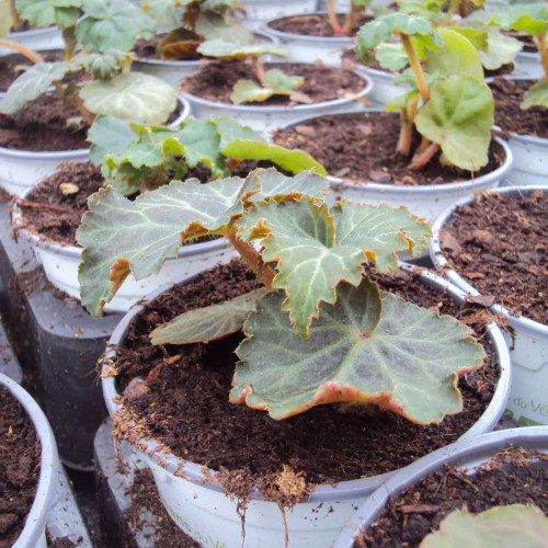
What depth would a depth sensor at the camera report for the pot rim at 319,490? Roughly is fine.
=> 25 centimetres
What depth would a depth sensor at the camera report for the white plastic pot at 417,194? Roughly is fine.
=> 39 centimetres
What depth would a depth sensor at the camera report for the small green leaflet at 355,356? Roughly is fine.
=> 25 centimetres
What depth would a depth sensor at the camera report for pixel 494,358? Roughly is fine.
=> 29 centimetres
What depth would a depth sensor at the camera report for pixel 149,117? Roughly is fine.
=> 44 centimetres
